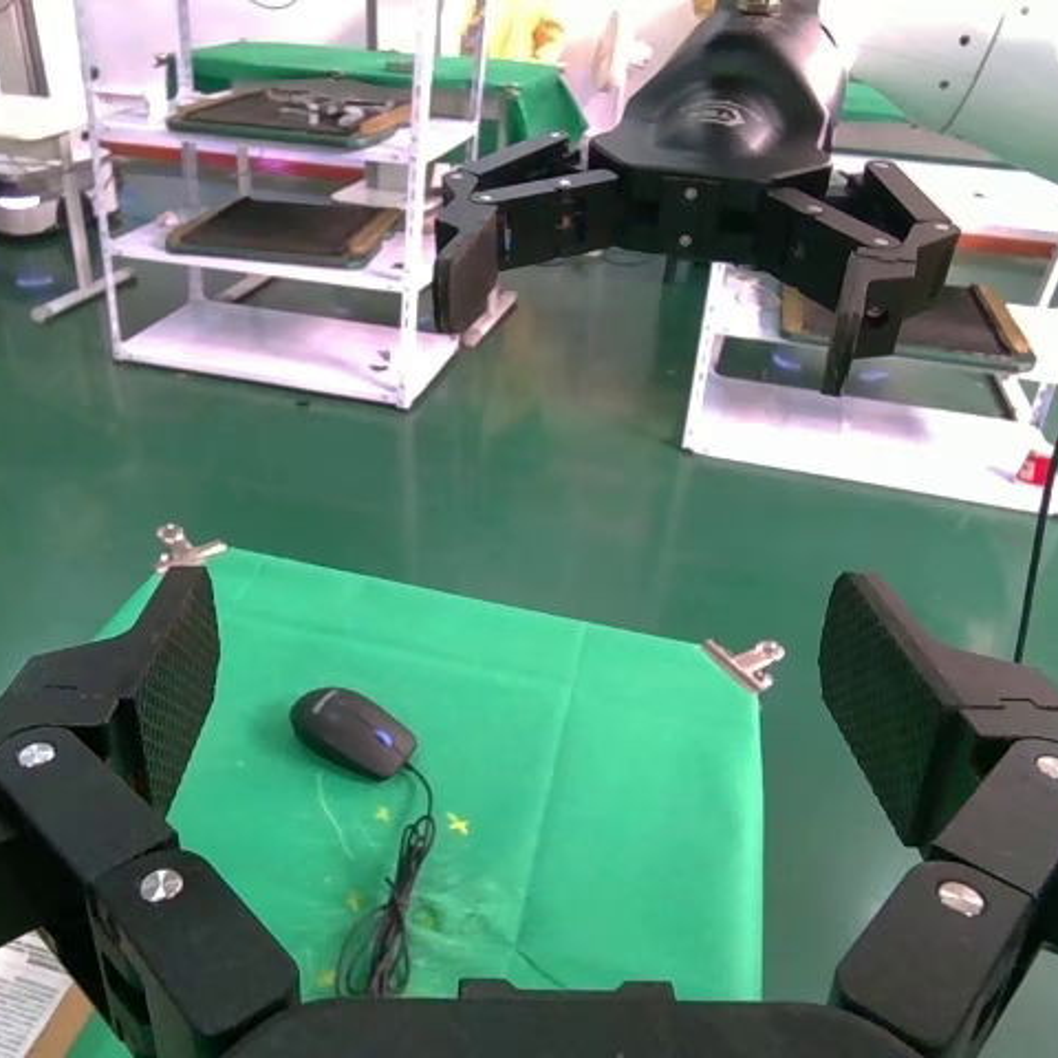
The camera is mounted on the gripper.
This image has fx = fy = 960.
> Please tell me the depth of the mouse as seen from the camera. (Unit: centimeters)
73.2 cm
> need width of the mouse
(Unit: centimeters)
5.3 cm
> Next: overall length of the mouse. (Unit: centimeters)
10.0 cm
